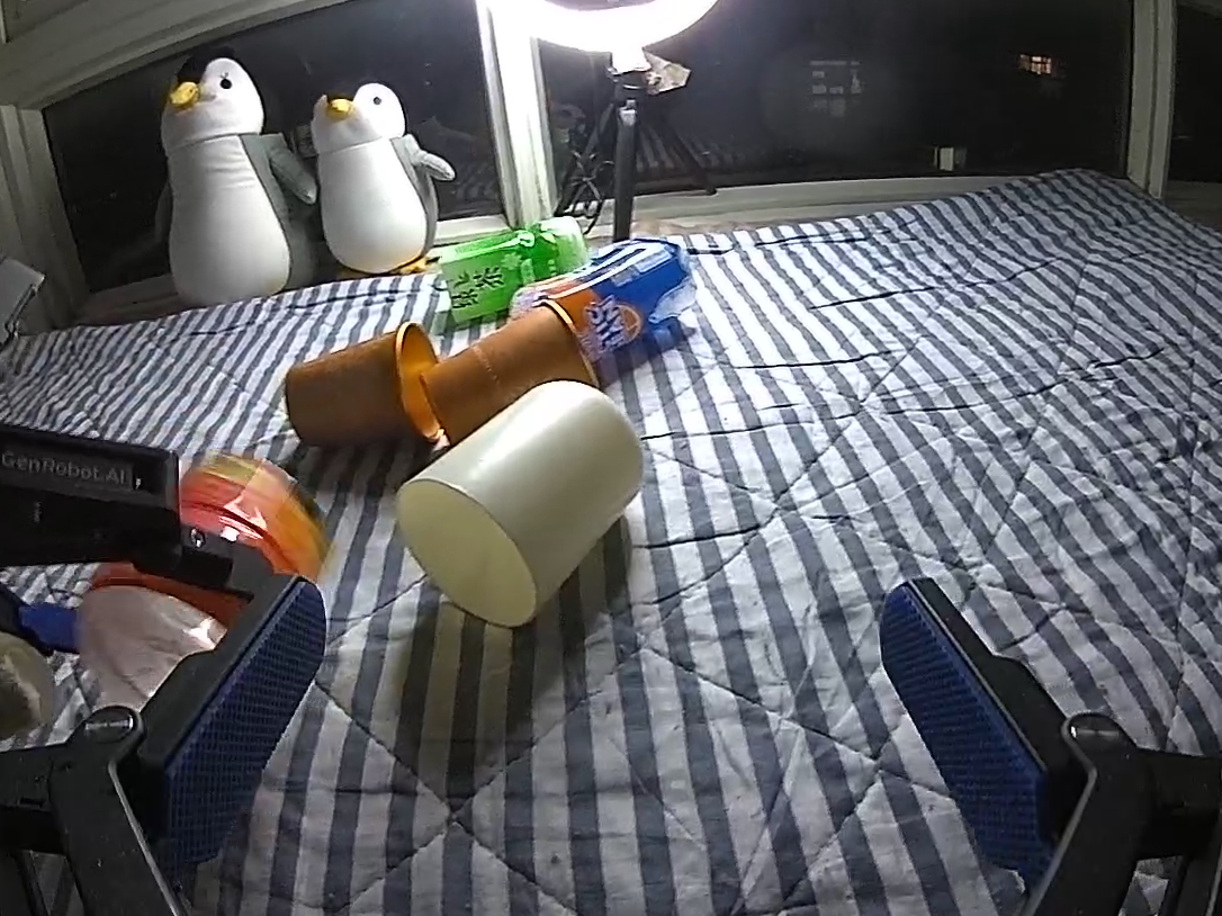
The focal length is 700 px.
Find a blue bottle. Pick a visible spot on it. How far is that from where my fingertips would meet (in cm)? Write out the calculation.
Where the fingertips would meet: at (605, 576), depth ≈ 12.9 cm
Blue bottle: at (632, 299), depth ≈ 47.3 cm
Forward = object depth - fingertip depth = 47.3 - 12.9 = 34.4 cm
Right of the fingertips ≈ 2.2 cm
Down from the fingertips ≈ -9.4 cm
Distance = √(forward² + right² + down²) = √(34.4² + 2.2² + (-9.4)²) = 35.7 cm
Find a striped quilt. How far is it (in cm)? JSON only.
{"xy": [988, 458], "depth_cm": 34.5}
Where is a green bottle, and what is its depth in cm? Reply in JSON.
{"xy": [505, 268], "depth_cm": 56.5}
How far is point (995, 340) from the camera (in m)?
0.450
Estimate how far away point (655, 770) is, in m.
0.221
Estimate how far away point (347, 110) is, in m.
0.653
